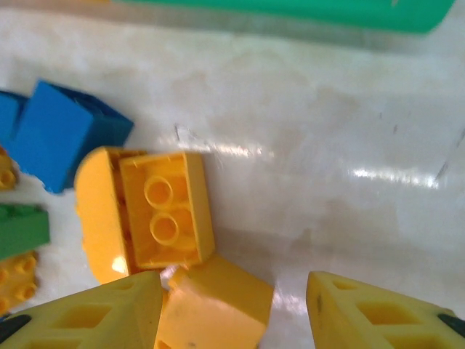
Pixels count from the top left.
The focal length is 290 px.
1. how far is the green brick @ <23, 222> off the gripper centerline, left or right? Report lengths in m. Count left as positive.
+0.111
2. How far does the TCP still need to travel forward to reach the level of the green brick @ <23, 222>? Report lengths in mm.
56
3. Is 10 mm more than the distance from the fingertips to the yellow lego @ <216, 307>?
no
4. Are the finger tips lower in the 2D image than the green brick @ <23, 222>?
yes
